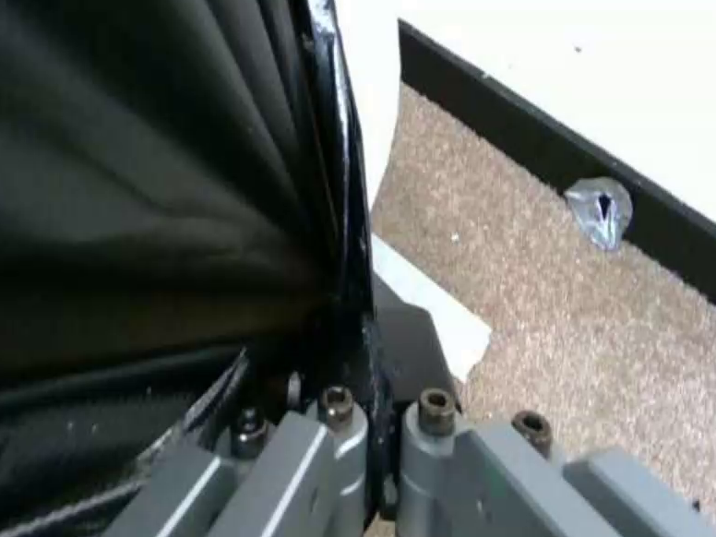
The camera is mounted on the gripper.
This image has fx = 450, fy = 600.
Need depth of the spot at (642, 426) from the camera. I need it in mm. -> 406 millimeters
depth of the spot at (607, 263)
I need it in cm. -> 46 centimeters
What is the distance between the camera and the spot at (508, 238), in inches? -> 18 inches
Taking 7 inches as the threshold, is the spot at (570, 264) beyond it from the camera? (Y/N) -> Y
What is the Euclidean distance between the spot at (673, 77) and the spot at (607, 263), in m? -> 0.14 meters
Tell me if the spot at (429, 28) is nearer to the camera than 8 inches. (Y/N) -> N
